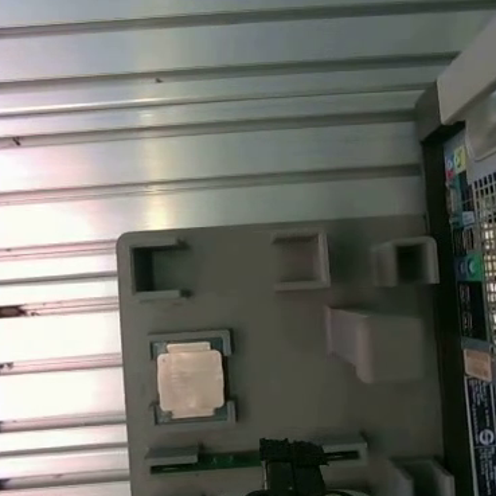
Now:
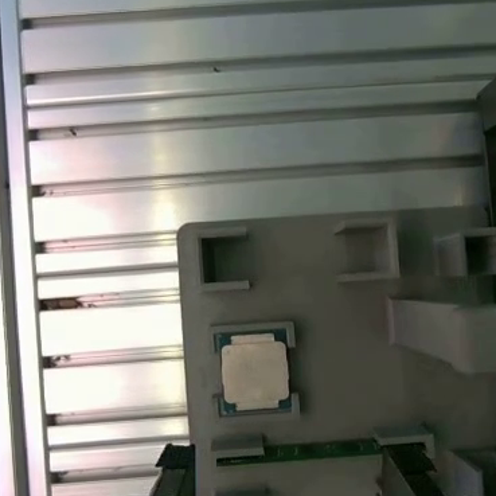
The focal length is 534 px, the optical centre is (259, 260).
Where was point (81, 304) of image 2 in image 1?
[24, 312]
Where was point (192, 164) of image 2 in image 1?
[135, 174]
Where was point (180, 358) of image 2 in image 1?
[120, 366]
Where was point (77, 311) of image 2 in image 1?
[19, 319]
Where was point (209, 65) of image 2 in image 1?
[154, 75]
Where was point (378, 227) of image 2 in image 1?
[311, 237]
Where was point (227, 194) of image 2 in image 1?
[168, 203]
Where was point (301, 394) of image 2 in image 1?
[237, 402]
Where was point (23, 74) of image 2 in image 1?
out of view
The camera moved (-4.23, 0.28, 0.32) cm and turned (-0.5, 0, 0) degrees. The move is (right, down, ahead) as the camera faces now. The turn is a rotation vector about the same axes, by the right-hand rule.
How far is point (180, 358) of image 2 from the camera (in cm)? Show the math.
In image 1: (120, 366)
Lens distortion: small
Without the rotation = (120, 366) rotated by (0.5, 0, 0) degrees = (120, 361)
Disparity in x = 120 - 180 = -60 px
Pixels from centre = 120 - 259 = -139 px
Depth = (focal length · move right - pixels from centre · move ahead) / disparity = (534 · (-4.23) - (-139) · 0.32) / (-60) = (-2258.82 - (-44.48)) / (-60) = -2214.34 / (-60) = 36.9 cm
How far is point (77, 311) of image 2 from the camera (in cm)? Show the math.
In image 1: (19, 319)
Lens distortion: small
Without the rotation = (19, 319) rotated by (0.5, 0, 0) degrees = (19, 314)
Disparity in x = 19 - 77 = -58 px
Pixels from centre = 19 - 259 = -240 px
Depth = (focal length · move right - pixels from centre · move ahead) / disparity = (534 · (-4.23) - (-240) · 0.32) / (-58) = (-2258.82 - (-76.8)) / (-58) = -2182.02 / (-58) = 37.6 cm
